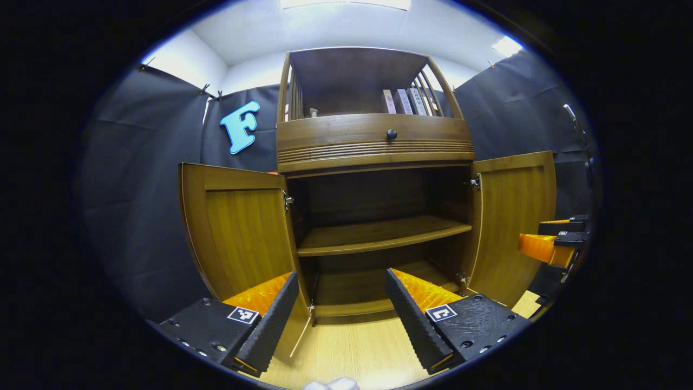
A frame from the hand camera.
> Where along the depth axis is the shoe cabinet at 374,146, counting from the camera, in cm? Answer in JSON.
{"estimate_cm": 38.3}
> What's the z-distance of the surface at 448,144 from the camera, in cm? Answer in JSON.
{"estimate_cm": 38.9}
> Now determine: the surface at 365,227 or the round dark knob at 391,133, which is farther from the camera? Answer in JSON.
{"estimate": "surface at 365,227"}
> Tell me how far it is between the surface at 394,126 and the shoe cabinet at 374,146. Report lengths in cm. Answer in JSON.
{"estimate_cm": 8.5}
